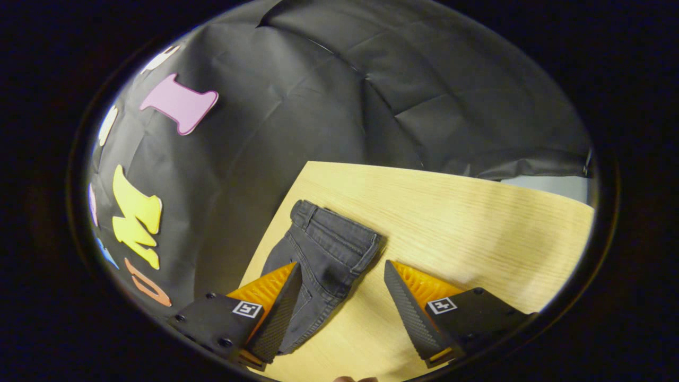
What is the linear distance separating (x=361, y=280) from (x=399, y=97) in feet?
2.205

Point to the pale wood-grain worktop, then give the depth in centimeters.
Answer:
[467, 223], 10.8 centimeters

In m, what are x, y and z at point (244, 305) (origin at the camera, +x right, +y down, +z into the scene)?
(-0.051, 0.066, 0.061)

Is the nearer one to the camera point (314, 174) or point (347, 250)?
point (347, 250)

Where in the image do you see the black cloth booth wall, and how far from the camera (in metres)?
(329, 105), 0.478 metres

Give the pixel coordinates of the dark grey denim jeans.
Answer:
(324, 260)

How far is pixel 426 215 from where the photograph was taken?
0.143 meters

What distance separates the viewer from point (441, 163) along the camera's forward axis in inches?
27.82

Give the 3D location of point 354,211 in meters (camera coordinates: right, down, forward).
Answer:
(0.018, 0.025, 0.226)

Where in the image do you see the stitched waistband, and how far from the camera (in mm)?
(340, 227), 196 mm

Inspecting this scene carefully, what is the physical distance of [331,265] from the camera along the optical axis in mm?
174

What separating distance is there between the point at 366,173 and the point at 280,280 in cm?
20.1

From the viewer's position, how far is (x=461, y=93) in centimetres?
38.1

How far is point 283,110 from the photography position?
1.446 feet

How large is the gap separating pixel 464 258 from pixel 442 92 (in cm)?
64.5

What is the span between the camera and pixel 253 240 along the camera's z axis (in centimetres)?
49.3

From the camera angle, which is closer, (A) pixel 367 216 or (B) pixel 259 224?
(A) pixel 367 216

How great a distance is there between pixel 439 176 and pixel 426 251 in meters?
0.085

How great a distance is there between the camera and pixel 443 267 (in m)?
0.105

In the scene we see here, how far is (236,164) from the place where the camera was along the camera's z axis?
412 mm

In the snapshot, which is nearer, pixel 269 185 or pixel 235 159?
pixel 235 159
